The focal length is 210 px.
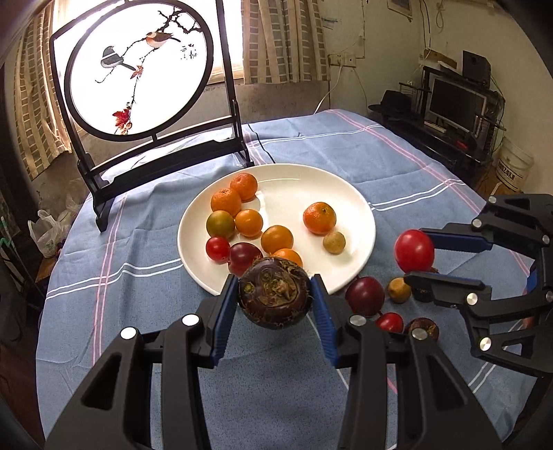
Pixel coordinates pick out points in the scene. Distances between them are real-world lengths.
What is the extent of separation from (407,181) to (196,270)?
406 mm

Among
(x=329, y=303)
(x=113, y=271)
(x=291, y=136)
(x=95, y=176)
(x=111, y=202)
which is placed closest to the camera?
(x=329, y=303)

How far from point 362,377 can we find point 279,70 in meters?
1.004

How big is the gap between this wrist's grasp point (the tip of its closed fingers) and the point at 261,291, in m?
0.026

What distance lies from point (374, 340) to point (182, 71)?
17.79 inches

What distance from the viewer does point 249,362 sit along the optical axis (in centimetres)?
17.2

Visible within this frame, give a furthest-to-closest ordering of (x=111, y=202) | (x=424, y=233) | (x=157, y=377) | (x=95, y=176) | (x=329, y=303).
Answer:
(x=111, y=202) > (x=95, y=176) > (x=157, y=377) > (x=424, y=233) > (x=329, y=303)

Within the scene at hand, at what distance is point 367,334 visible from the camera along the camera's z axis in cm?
6.7

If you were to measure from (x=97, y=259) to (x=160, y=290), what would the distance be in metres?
0.165

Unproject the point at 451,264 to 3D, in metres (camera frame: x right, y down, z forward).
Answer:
(0.249, 0.052, 0.216)

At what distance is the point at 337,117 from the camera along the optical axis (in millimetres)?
625

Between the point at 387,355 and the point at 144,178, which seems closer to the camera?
the point at 387,355

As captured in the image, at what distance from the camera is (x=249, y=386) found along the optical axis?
0.154m

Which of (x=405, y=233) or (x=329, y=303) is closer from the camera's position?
(x=329, y=303)

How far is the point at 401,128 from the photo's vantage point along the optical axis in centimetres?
94.8

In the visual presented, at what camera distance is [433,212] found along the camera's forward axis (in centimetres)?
29.3

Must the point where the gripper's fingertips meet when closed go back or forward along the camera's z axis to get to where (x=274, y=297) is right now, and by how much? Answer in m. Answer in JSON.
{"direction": "back", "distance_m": 0.028}

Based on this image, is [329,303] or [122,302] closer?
[329,303]

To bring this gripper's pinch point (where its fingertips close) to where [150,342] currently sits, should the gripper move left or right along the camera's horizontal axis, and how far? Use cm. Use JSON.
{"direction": "left", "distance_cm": 4.9}

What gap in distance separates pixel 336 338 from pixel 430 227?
30.6 centimetres

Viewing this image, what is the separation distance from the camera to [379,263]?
235 mm

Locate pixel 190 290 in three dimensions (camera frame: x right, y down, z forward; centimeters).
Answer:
(-9.9, 7.5, 23.3)

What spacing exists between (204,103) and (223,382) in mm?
1115

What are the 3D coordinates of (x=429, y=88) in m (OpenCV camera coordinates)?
(1.100, -0.975, 0.938)

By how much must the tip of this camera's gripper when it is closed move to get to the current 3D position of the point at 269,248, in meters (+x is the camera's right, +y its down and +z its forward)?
(-0.004, -0.011, 0.106)

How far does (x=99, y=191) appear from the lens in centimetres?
34.4

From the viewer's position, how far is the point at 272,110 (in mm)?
1038
